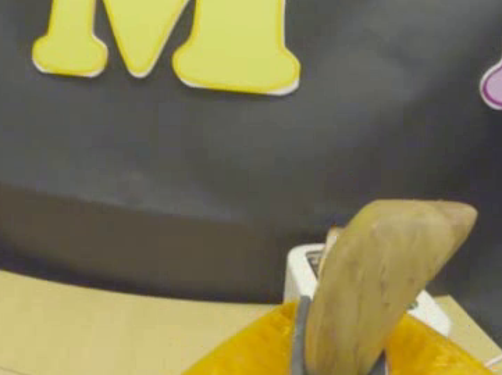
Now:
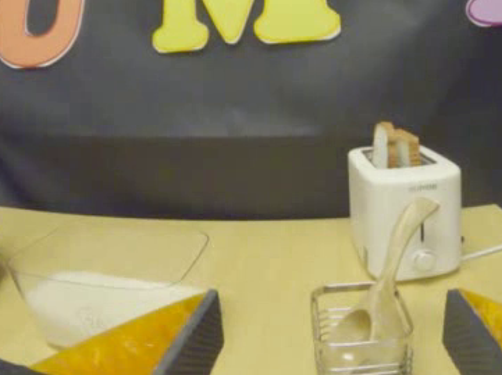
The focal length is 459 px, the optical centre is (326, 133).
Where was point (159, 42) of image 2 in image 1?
[40, 56]
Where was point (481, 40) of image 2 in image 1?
[489, 128]
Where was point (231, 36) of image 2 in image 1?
[139, 66]
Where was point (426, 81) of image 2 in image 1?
[406, 174]
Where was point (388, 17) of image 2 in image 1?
[371, 77]
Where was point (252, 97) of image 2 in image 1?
[159, 157]
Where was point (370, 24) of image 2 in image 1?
[343, 83]
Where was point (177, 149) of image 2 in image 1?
[54, 209]
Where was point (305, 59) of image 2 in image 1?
[240, 116]
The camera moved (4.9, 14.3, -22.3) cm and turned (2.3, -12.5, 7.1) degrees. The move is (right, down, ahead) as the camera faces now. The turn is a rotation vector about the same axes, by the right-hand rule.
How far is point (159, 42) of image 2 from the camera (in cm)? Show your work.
Match in image 1: (40, 56)
Lens distortion: too large to triangulate
Depth ≈ 79.8 cm
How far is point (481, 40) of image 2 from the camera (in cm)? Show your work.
Match in image 1: (489, 128)
Lens distortion: too large to triangulate
Depth ≈ 70.1 cm
